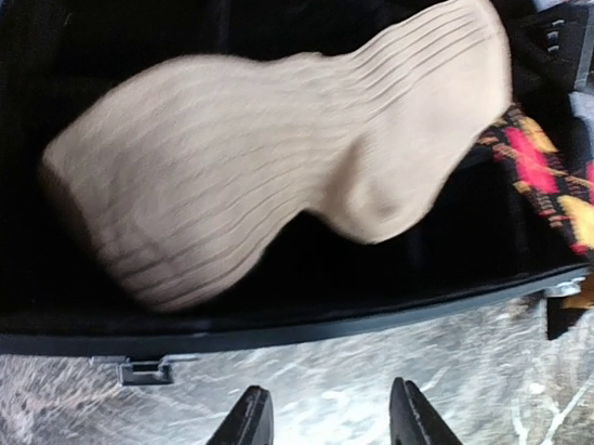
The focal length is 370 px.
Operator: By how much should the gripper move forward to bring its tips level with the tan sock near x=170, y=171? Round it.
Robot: About 4 cm.
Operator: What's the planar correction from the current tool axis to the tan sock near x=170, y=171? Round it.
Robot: Left by 5 cm, up by 5 cm.
